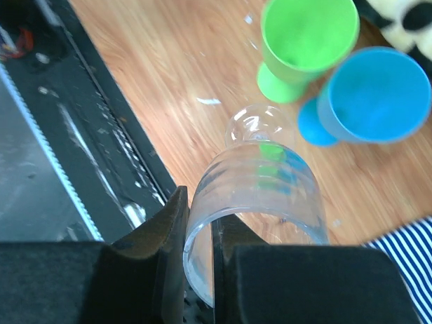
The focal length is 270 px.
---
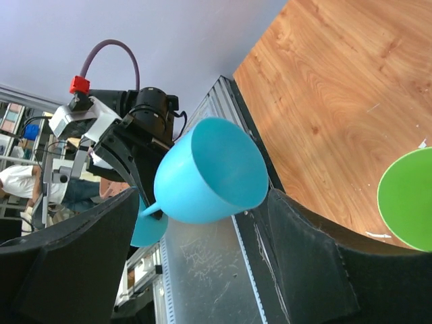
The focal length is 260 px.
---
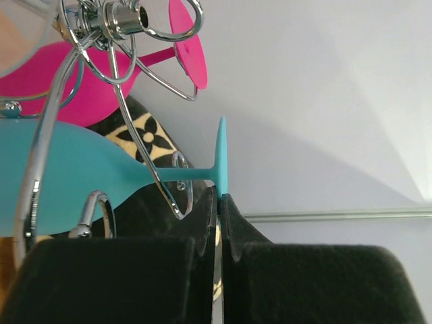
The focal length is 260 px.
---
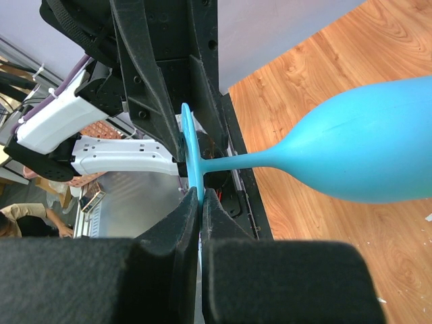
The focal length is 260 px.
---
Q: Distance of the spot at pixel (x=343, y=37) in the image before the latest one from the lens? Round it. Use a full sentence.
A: The camera is 0.42 meters from the spot at pixel (x=343, y=37) in the image before the latest one.
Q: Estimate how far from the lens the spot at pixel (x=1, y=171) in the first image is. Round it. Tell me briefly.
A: That's 0.45 meters.
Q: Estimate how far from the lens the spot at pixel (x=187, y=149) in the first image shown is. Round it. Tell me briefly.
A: I'd estimate 0.42 meters.
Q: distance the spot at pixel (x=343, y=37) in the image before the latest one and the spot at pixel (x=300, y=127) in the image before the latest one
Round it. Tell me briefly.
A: roughly 0.22 meters
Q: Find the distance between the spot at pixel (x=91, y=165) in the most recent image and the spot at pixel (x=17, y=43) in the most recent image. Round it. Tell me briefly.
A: Close to 0.36 meters.
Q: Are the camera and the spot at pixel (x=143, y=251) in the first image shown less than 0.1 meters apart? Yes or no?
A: yes
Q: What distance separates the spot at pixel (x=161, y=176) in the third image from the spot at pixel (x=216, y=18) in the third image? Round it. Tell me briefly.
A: 0.34 meters or so.
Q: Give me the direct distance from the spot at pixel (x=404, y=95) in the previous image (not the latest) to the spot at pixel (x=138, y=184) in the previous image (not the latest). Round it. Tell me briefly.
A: Somewhere around 0.55 meters.
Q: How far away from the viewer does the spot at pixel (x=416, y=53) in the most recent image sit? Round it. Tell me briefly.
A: That's 0.48 meters.
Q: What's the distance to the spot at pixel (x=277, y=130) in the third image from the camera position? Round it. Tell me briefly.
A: Maybe 0.61 meters.
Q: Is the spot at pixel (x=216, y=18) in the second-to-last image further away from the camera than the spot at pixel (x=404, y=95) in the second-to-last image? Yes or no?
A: no
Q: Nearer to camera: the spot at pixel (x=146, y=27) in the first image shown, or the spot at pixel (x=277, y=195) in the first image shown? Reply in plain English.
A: Looks like the spot at pixel (x=277, y=195) in the first image shown.
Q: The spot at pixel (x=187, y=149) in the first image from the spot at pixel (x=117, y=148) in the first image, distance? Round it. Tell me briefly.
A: Just about 0.11 meters.
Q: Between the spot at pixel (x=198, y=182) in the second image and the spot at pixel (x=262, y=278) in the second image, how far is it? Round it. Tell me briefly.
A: I'd say 0.41 meters.
